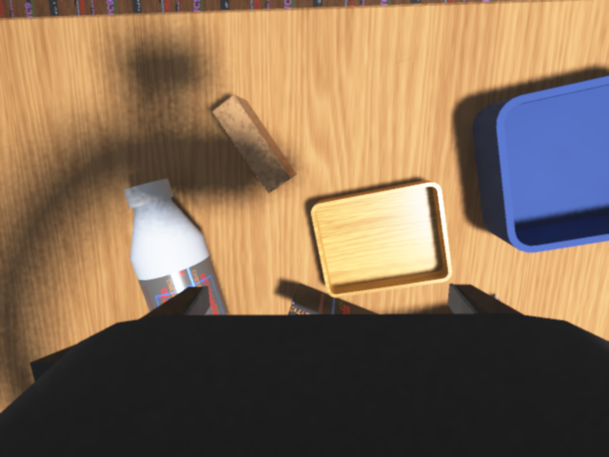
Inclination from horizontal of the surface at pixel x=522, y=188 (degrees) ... 0
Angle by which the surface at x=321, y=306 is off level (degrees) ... 90
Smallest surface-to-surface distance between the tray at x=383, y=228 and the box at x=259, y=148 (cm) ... 2.5
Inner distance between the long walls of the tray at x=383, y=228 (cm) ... 6.6
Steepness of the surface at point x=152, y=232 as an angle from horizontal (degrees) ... 26
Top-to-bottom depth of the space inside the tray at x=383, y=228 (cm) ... 1.5
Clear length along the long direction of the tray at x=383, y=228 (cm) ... 8.3
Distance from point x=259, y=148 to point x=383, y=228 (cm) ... 10.6
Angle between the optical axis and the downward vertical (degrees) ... 14
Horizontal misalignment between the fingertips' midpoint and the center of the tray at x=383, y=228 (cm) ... 3.8
